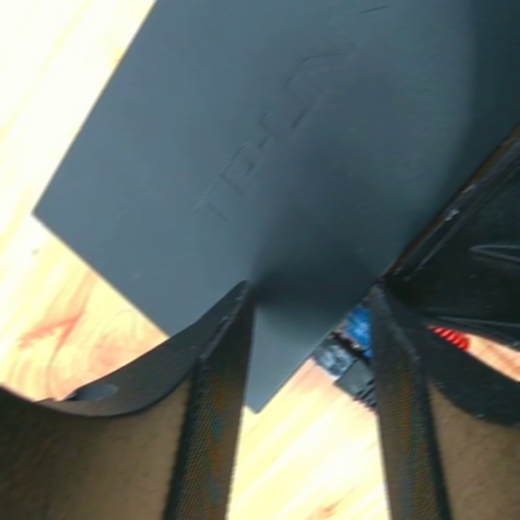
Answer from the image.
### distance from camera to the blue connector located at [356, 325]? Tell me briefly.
Approximately 15.5 cm.

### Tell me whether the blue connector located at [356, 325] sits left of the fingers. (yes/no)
no

